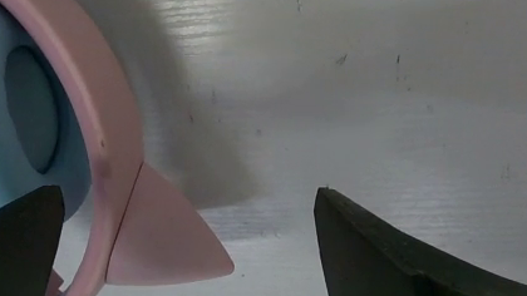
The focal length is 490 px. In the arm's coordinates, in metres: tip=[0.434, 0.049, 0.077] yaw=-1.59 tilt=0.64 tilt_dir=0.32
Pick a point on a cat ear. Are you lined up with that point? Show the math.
Cat ear: at (165, 246)
Going straight down, the gripper lands at: (226, 144)
Offset right in the picture ≈ -0.012 m
Offset up in the picture ≈ -0.026 m
Picture right, in the arm's axes = (cos(yaw), sin(yaw)) = (cos(-1.59), sin(-1.59)) = (-0.019, -1.000)
Picture up, in the arm's axes = (-sin(yaw), cos(yaw)) = (1.000, -0.019)
Move = offset right · picture right + offset up · picture up = -0.012 · (-0.019, -1.000) + (-0.026) · (1.000, -0.019) = (-0.026, 0.012) m
Goal = tip + move = (0.434, 0.049) + (-0.026, 0.012) = (0.408, 0.061) m
Length of the move = √((-0.026)² + 0.012²) = 0.029 m
Lined up (within 0.02 m)? 0.029 ≥ 0.02, so no
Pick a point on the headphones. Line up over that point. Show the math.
Headphones: at (0, 98)
Going straight down, the gripper lands at: (226, 144)
Offset right in the picture ≈ -0.055 m
Offset up in the picture ≈ 0.030 m
Picture right, in the arm's axes = (cos(yaw), sin(yaw)) = (cos(-1.59), sin(-1.59)) = (-0.019, -1.000)
Picture up, in the arm's axes = (-sin(yaw), cos(yaw)) = (1.000, -0.019)
Move = offset right · picture right + offset up · picture up = -0.055 · (-0.019, -1.000) + 0.030 · (1.000, -0.019) = (0.031, 0.054) m
Goal = tip + move = (0.434, 0.049) + (0.031, 0.054) = (0.465, 0.103) m
Length of the move = √(0.031² + 0.054²) = 0.062 m
Lined up to begin with (within 0.02 m)? 0.062 ≥ 0.02, so no
